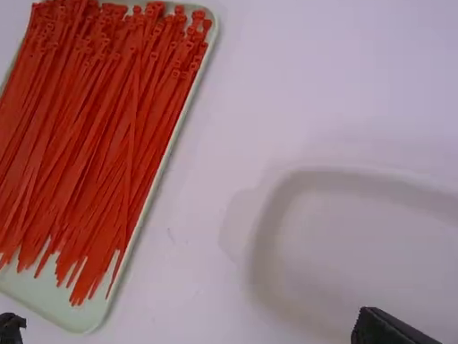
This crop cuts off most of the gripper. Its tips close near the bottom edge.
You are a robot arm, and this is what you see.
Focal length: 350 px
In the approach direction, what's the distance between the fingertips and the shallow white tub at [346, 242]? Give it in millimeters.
Approx. 183 millimetres
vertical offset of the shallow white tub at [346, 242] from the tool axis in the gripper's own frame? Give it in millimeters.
Down: 87 millimetres
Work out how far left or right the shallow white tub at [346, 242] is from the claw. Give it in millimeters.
Right: 134 millimetres
